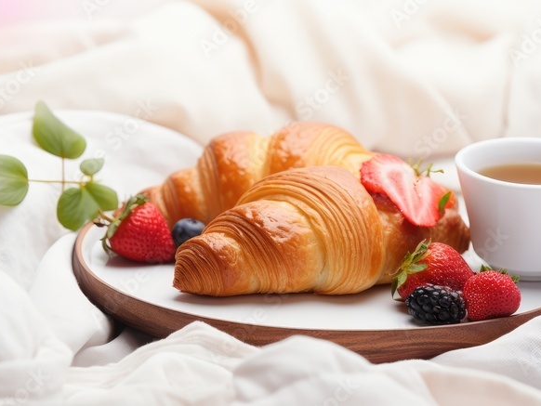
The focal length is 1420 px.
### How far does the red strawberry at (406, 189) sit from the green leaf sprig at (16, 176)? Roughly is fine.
about 25 centimeters

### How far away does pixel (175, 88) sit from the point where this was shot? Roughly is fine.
about 104 centimeters

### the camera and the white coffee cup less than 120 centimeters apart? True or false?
true

